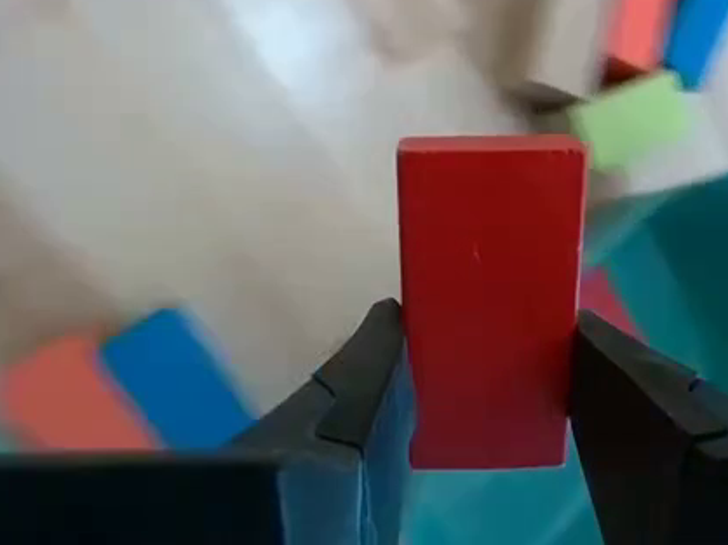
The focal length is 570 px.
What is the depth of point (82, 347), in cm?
18.6
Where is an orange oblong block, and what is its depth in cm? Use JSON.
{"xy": [65, 406], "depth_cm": 18.3}
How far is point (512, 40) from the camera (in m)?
0.25
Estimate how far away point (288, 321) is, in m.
0.23
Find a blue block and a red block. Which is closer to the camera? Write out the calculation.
Blue block: pixel (161, 364), depth ≈ 19.4 cm
Red block: pixel (490, 188), depth ≈ 8.5 cm
Compare the depths: 8.5 < 19.4
Closer to the camera: red block
